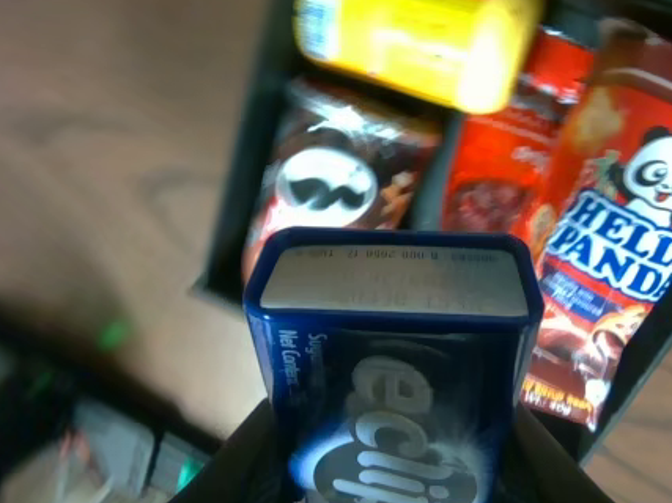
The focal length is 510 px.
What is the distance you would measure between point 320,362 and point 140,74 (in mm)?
295

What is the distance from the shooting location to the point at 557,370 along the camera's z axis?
191 millimetres

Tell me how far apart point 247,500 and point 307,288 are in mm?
27

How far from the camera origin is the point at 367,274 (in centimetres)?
7.1

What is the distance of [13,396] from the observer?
0.399 meters

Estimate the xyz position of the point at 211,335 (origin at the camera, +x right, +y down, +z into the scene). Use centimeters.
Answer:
(-8.6, 5.9, 36.7)

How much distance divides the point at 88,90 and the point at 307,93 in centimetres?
18.4

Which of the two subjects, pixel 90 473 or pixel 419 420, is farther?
pixel 90 473

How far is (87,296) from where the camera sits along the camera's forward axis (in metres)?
0.396

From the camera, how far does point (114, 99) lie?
1.076 ft

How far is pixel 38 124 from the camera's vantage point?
356 millimetres

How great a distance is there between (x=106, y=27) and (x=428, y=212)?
0.219 meters

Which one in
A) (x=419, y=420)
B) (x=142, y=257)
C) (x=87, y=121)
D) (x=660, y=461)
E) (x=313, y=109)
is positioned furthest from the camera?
(x=142, y=257)

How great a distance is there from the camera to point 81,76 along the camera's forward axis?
0.330m

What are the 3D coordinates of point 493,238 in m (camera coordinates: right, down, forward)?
(0.023, -0.002, 0.074)

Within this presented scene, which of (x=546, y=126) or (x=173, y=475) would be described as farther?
(x=173, y=475)

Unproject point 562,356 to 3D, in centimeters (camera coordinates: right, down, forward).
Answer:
(8.7, 4.0, 18.8)

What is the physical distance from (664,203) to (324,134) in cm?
13.1

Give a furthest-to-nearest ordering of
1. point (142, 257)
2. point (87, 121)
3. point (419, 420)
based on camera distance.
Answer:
point (142, 257) > point (87, 121) > point (419, 420)

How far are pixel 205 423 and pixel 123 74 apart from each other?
253 mm

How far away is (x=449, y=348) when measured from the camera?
2.53 inches

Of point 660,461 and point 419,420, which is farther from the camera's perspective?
point 660,461

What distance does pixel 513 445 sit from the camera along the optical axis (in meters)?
0.074
